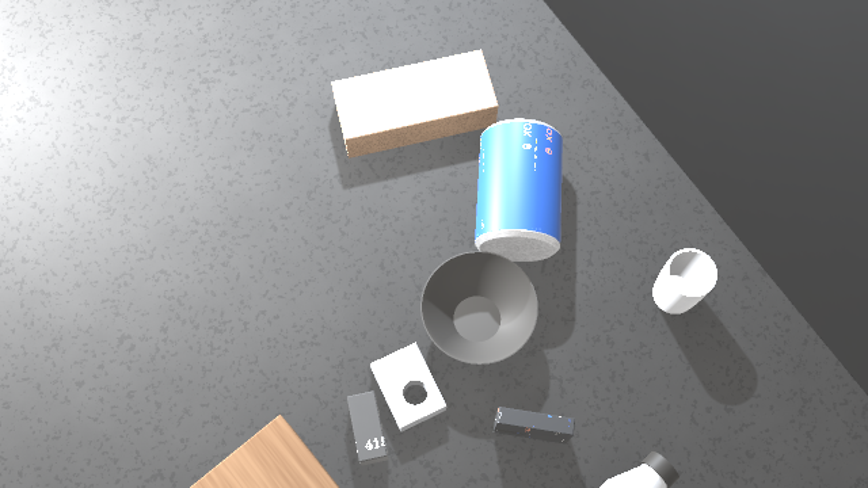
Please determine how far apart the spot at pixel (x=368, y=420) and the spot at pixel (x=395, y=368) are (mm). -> 51
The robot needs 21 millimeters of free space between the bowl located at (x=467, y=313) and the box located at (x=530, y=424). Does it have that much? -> Yes.
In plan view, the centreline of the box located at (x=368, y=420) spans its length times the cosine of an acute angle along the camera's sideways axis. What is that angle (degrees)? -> 78
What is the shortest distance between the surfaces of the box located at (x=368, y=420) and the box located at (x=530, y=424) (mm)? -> 91
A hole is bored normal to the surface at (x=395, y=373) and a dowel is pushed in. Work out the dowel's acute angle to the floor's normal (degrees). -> 0
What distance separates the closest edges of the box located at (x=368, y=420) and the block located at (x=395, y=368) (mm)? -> 6
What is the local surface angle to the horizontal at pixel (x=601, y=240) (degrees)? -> 0
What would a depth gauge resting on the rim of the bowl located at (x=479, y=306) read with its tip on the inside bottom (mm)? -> 40
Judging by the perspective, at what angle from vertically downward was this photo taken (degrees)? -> 19
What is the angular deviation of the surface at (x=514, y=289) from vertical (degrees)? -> 35
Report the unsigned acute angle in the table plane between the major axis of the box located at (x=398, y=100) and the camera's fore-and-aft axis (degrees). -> 76
